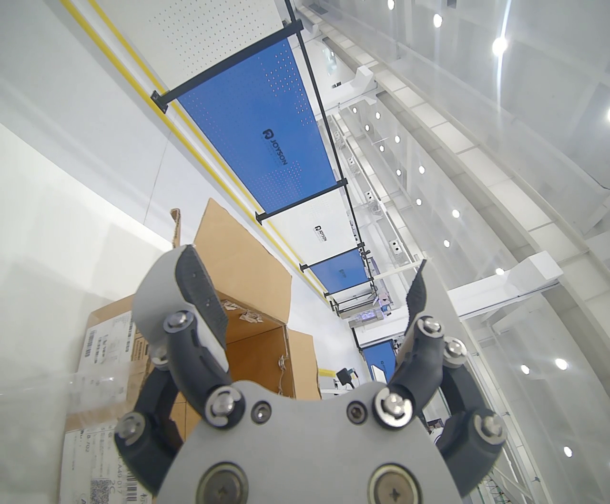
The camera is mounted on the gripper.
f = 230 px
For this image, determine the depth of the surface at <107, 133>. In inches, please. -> 45.0 inches
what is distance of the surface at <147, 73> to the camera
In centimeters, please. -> 158.8 centimeters
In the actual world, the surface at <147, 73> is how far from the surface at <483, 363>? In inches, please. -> 344.8 inches
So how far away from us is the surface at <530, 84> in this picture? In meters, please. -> 4.526 meters
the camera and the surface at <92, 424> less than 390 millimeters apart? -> yep
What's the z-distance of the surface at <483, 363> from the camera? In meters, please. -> 6.089 meters
